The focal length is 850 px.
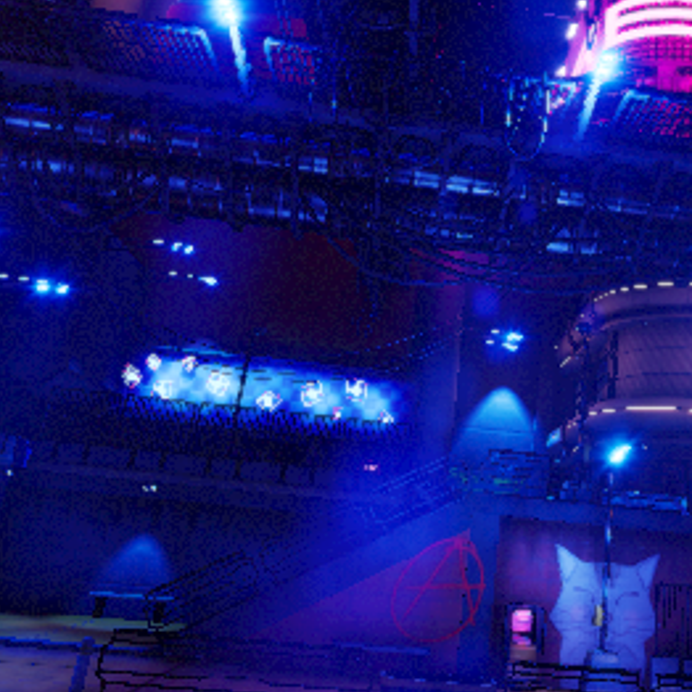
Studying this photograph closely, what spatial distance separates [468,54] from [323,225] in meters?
10.5

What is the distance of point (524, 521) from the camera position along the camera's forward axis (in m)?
23.5

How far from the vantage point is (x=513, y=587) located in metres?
23.2

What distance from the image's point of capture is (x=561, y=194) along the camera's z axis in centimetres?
1927

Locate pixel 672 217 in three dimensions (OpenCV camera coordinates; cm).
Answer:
(793, -310, 1915)

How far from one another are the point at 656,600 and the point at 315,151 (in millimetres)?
14727

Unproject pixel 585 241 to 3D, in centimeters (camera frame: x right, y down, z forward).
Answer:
(594, -259, 1990)

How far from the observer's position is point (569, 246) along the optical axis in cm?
2028

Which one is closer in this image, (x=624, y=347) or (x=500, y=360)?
(x=624, y=347)

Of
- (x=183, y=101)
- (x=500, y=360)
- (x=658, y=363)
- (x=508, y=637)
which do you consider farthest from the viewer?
(x=500, y=360)

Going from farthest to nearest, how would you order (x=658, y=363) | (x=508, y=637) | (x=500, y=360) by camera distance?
(x=500, y=360)
(x=658, y=363)
(x=508, y=637)

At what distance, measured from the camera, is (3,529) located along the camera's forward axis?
3076cm

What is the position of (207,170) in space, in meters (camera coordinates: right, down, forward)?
(-3.13, -4.33, 20.99)

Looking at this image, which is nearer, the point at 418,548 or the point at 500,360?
the point at 418,548

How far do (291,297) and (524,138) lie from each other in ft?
71.3

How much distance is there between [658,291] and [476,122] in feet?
49.1

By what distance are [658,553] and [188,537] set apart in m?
15.4

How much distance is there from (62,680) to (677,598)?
15.0m

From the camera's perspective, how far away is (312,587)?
76.6 feet

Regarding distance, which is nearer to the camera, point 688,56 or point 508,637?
point 508,637

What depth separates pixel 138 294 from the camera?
38.9 m

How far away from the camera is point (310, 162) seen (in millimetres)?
19866

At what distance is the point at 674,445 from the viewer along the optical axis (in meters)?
29.1
